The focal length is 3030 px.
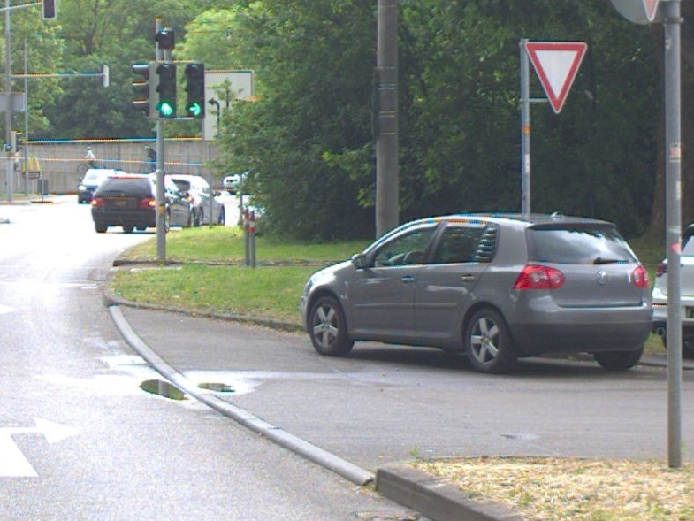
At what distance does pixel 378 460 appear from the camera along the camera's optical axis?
63.4 feet

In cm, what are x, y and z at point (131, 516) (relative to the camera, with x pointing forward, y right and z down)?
(1608, -115, 135)

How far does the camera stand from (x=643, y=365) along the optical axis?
29154 mm

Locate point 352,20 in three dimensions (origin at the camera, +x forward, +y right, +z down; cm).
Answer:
(5926, 10, -465)

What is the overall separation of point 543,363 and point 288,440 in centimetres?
831

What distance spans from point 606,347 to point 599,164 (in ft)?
97.7

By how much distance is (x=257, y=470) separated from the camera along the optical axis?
62.5ft

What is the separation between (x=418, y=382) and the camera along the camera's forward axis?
89.6ft

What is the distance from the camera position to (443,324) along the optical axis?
29.2 meters

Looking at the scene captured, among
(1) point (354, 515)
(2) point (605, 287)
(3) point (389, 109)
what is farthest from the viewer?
(3) point (389, 109)

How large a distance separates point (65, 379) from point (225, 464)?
27.6 ft

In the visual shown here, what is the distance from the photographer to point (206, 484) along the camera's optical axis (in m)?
18.0

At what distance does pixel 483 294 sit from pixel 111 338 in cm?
595

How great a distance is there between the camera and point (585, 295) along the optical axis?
91.9ft

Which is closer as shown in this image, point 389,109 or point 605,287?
point 605,287

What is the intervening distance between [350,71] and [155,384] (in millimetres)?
32442

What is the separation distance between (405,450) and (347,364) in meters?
8.96

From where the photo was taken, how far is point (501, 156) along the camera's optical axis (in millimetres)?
58314

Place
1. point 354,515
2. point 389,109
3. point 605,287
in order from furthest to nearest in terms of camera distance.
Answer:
point 389,109, point 605,287, point 354,515

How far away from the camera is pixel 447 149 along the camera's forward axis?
186ft

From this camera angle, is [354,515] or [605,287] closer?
[354,515]

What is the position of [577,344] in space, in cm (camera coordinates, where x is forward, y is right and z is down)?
(2817, 213, 77)
